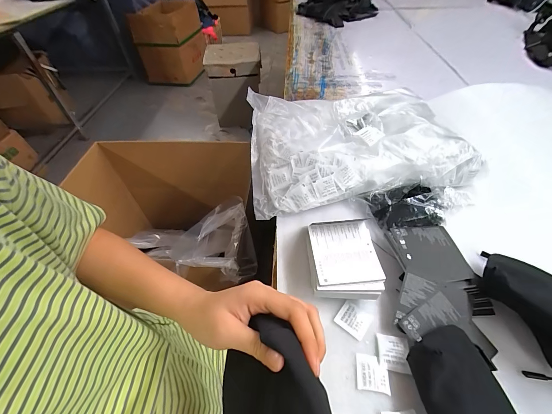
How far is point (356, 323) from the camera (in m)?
0.370
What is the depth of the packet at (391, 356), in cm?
34.1
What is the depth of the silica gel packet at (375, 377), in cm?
32.4
